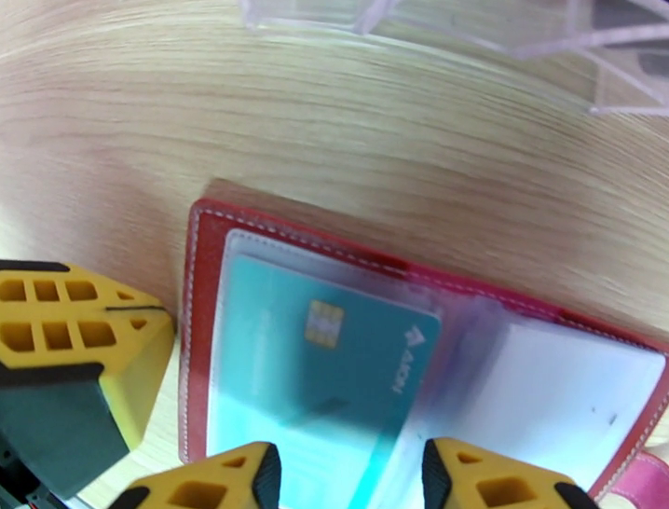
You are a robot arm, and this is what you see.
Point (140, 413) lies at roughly 91 millimetres from the camera.
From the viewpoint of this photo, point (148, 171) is 106 millimetres away.
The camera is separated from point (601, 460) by 87 millimetres.
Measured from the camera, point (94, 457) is 81 millimetres away.
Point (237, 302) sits 100 millimetres from the camera.
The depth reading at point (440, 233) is 92 millimetres.
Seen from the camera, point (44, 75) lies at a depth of 109 millimetres.
